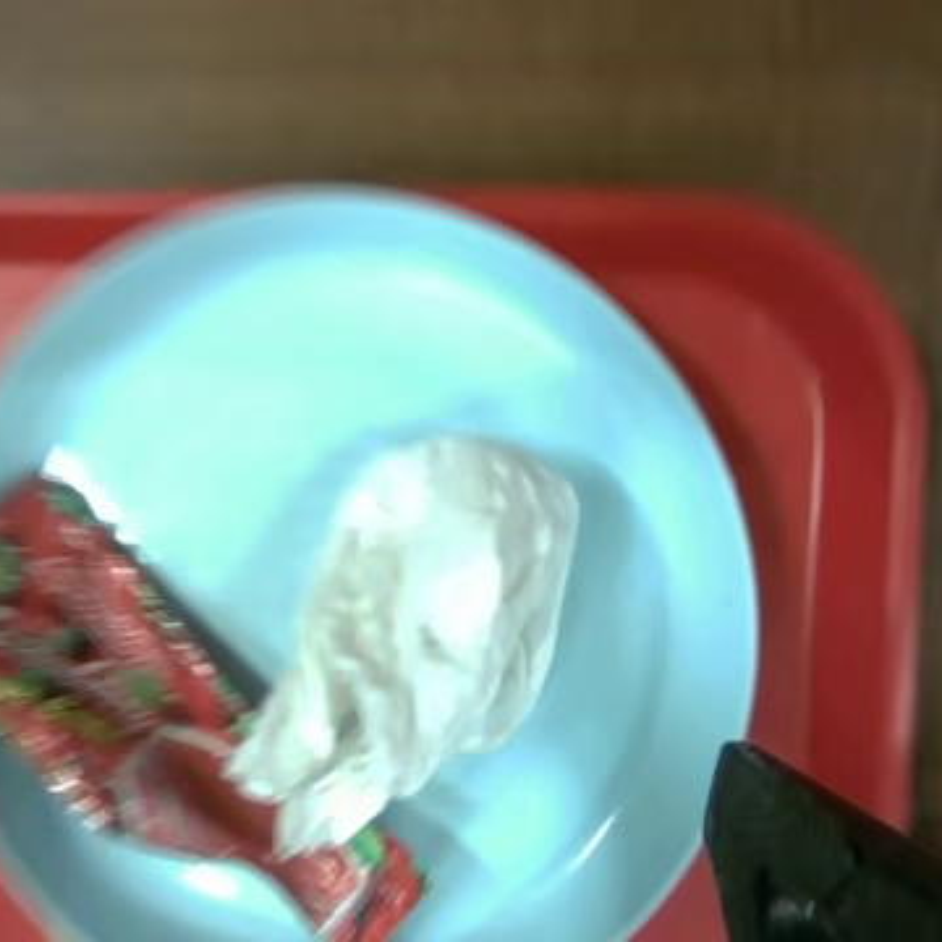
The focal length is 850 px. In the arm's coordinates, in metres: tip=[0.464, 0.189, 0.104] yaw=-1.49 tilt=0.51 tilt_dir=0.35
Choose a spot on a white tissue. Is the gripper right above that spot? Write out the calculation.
White tissue: pixel (427, 624)
Going straight down, the gripper lands at: (407, 656)
Error right in the picture ≈ 0.005 m
Error up in the picture ≈ 0.007 m
Picture right, in the arm's axes = (cos(yaw), sin(yaw)) = (cos(-1.49), sin(-1.49)) = (0.081, -0.997)
Picture up, in the arm's axes = (-sin(yaw), cos(yaw)) = (0.997, 0.081)
Move = error right × picture right + error up × picture up = 0.005 × (0.081, -0.997) + 0.007 × (0.997, 0.081) = (0.007, -0.004) m
New position = tip + move = (0.464, 0.189) + (0.007, -0.004) = (0.471, 0.185) m
Distance to move = √(0.007² + (-0.004)²) = 0.008 m
Lined up (within 0.02 m)? 0.008 < 0.02, so yes
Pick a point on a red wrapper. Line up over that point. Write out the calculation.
Red wrapper: pixel (27, 629)
Going straight down, the gripper lands at: (407, 656)
Error right in the picture ≈ -0.090 m
Error up in the picture ≈ 0.002 m
Picture right, in the arm's axes = (cos(yaw), sin(yaw)) = (cos(-1.49), sin(-1.49)) = (0.081, -0.997)
Picture up, in the arm's axes = (-sin(yaw), cos(yaw)) = (0.997, 0.081)
Move = error right × picture right + error up × picture up = -0.090 × (0.081, -0.997) + 0.002 × (0.997, 0.081) = (-0.005, 0.090) m
New position = tip + move = (0.464, 0.189) + (-0.005, 0.090) = (0.459, 0.279) m
Distance to move = √((-0.005)² + 0.090²) = 0.090 m
Already lined up (within 0.02 m)? 0.090 ≥ 0.02, so no
